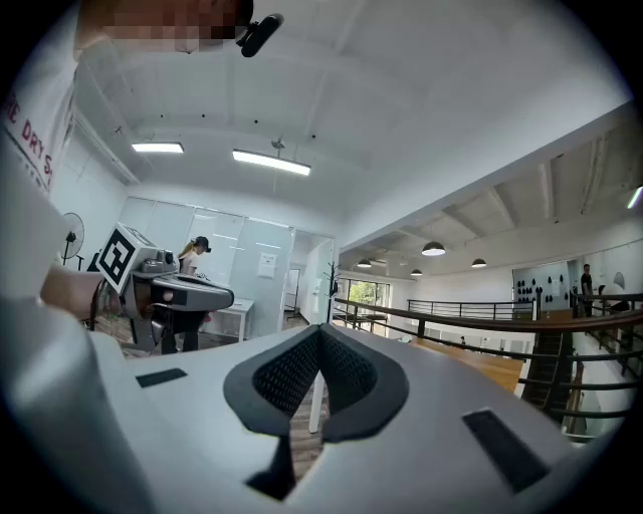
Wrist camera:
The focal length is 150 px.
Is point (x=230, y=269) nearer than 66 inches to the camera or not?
nope
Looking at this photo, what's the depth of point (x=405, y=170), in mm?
about 1860 millimeters
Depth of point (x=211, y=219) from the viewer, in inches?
about 108.6 inches
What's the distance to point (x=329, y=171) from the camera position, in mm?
about 3140 millimeters
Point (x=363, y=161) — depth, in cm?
about 285.2 centimeters
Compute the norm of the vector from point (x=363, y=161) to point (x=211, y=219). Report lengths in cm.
about 341.5 centimeters
